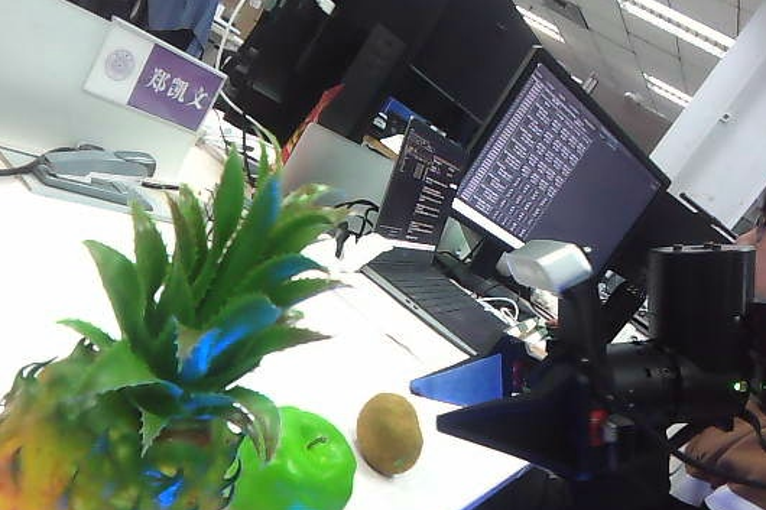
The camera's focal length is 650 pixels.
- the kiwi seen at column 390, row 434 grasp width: 57 mm
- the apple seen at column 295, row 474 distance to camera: 381 mm
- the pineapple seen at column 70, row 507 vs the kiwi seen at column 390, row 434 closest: the pineapple
